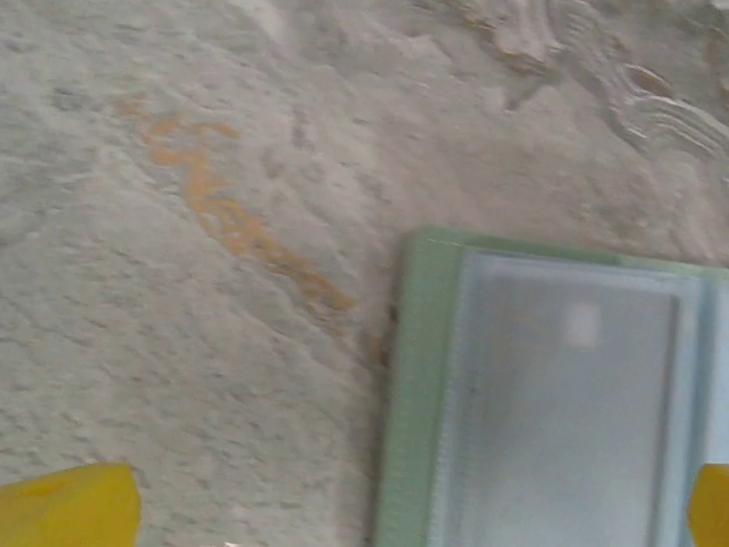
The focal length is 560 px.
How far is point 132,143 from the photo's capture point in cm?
13.3

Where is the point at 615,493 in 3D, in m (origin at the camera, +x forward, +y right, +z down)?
(0.145, 0.069, 0.060)

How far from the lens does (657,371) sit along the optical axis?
5.80 inches

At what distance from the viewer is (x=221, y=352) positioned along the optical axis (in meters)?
0.13

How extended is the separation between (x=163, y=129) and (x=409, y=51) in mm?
63

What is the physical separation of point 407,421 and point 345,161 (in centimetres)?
6.7

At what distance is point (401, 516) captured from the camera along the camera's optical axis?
13.7 cm

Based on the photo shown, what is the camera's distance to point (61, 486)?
0.08 metres

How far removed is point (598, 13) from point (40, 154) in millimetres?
145

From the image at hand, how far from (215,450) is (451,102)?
0.10 metres

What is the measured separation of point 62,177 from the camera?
131mm

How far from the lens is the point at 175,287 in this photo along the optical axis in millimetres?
133

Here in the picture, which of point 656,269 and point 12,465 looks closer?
point 12,465

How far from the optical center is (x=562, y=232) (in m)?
0.14

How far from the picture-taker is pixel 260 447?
0.13 metres

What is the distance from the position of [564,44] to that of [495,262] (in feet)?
0.20

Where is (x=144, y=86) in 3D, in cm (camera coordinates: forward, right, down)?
(13.4, -5.1, -4.3)

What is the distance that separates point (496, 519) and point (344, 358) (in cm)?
5.9

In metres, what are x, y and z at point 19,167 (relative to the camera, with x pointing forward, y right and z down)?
(0.130, -0.077, -0.024)
